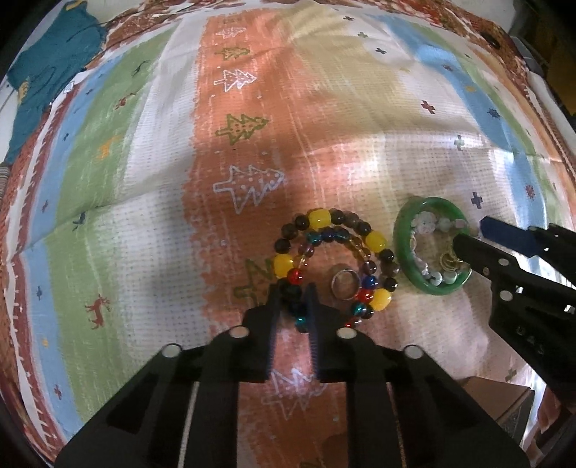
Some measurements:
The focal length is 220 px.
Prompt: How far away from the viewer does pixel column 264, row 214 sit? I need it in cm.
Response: 13.7 centimeters

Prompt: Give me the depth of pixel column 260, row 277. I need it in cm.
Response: 13.0 centimeters

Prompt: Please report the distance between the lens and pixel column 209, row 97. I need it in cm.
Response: 16.7 centimeters

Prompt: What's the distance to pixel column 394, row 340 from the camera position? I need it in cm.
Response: 12.2 centimeters

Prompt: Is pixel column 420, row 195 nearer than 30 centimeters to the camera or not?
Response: yep

